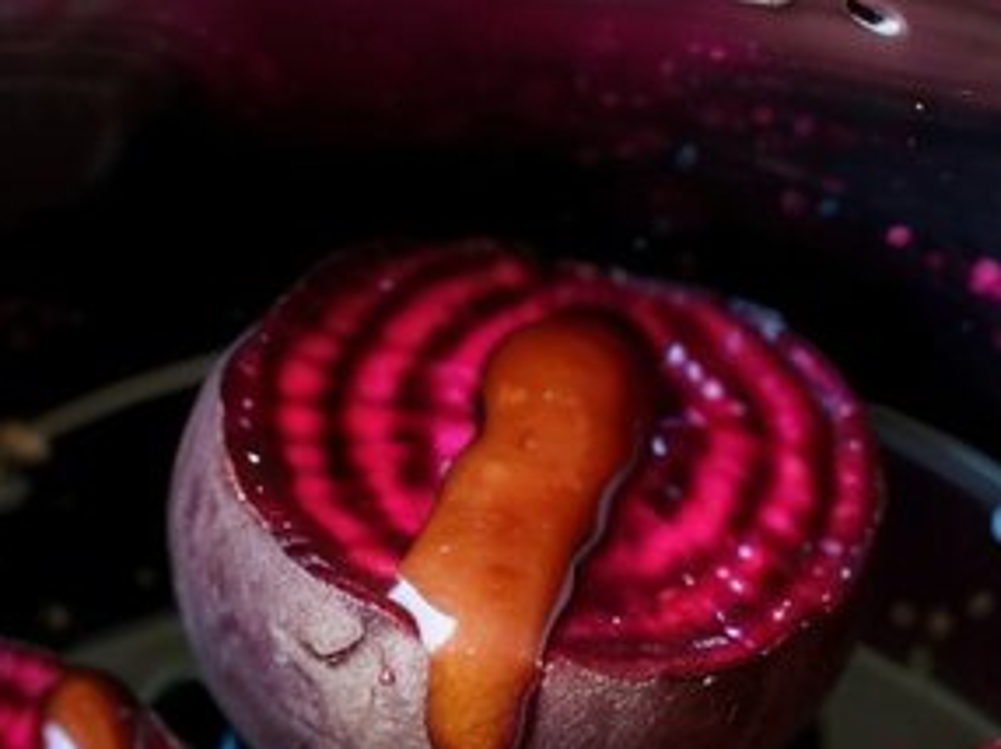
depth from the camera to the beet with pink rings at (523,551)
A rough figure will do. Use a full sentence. The estimated depth of the beet with pink rings at (523,551) from the camera is 0.63 meters.
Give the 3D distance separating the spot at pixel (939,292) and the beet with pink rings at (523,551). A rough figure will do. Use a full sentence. In the real scene, the spot at pixel (939,292) and the beet with pink rings at (523,551) are separated by 0.07 meters, point to point.
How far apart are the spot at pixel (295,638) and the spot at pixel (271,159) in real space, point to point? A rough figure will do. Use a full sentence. In the real scene, the spot at pixel (295,638) and the spot at pixel (271,159) are separated by 0.07 meters, point to point.
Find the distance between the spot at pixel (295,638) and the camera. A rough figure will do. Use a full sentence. Seen from the camera, the spot at pixel (295,638) lies at a depth of 0.63 meters.
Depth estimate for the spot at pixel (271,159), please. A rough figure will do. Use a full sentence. The photo places the spot at pixel (271,159) at a depth of 0.67 meters.
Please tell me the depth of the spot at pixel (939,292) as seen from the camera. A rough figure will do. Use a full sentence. The camera sees the spot at pixel (939,292) at a depth of 0.67 meters.
